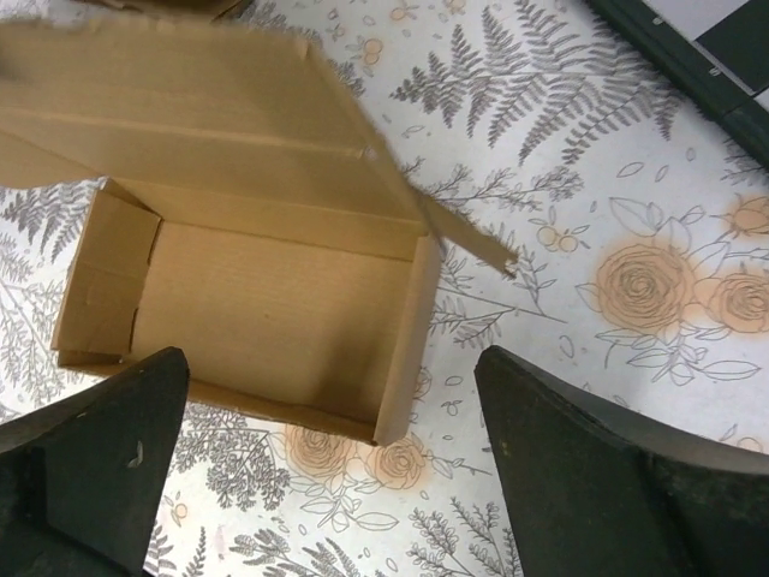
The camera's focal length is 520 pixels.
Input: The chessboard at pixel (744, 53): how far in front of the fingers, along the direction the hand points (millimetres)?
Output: 142 mm
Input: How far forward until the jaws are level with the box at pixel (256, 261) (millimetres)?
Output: 124 mm
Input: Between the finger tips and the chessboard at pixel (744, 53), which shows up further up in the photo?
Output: The chessboard at pixel (744, 53)
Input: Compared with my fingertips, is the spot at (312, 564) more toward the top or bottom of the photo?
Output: Bottom
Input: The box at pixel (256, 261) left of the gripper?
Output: Yes
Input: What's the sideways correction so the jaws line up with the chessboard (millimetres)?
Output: Right 179 mm
